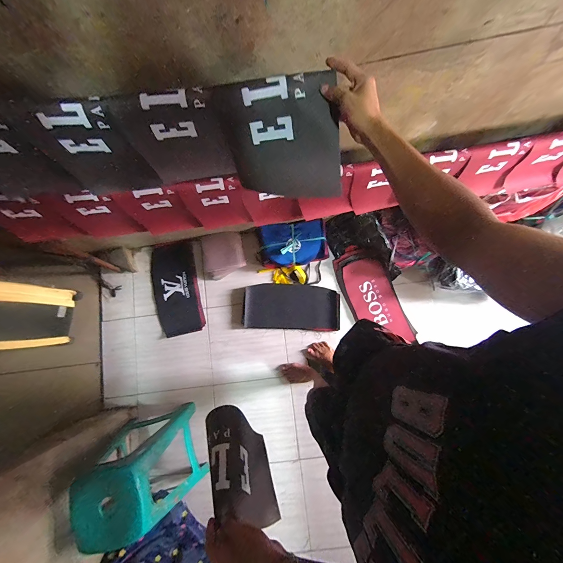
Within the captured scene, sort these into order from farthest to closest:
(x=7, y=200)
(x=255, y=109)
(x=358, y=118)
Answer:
(x=7, y=200) → (x=255, y=109) → (x=358, y=118)

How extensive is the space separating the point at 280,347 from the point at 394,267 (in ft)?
2.228

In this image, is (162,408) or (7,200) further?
(162,408)

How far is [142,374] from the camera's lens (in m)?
1.347

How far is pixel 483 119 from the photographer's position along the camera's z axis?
0.711 m

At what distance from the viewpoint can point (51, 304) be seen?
121.9 centimetres

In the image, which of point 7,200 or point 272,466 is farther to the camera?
point 272,466

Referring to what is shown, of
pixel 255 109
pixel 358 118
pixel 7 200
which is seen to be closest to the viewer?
pixel 358 118

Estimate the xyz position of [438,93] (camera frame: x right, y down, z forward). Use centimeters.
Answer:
(36.9, -44.2, 63.5)

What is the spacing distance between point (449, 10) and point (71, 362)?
6.051 feet

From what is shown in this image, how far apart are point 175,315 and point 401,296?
45.61 inches

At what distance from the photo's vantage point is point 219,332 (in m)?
1.398

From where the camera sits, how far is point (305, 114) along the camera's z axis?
1.583 feet

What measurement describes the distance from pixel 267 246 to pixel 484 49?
987 millimetres

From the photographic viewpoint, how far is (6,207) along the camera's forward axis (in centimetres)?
71.1

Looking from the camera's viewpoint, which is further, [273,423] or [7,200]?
[273,423]

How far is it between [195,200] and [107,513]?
1131mm

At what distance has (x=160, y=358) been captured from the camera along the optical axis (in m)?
1.368

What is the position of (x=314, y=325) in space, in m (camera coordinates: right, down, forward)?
(0.166, 0.222, 1.378)

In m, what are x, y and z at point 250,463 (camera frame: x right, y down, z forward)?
(-0.065, 0.390, 0.579)

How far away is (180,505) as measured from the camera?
1.227 meters

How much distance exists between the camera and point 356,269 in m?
1.373

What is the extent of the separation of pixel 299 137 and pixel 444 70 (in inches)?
14.25
